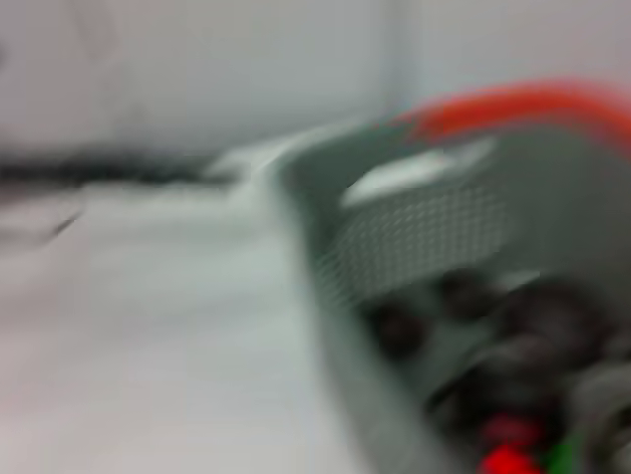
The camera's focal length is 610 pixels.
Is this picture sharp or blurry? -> Very blurry
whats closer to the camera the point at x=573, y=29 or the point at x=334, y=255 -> The point at x=334, y=255.
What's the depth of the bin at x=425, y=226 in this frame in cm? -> 49.2 cm.
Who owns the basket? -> I can't tell from the photo who owns it.
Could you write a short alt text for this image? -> A blurry view of a grey plastic basket holding dark objects, beside a pale white surface.
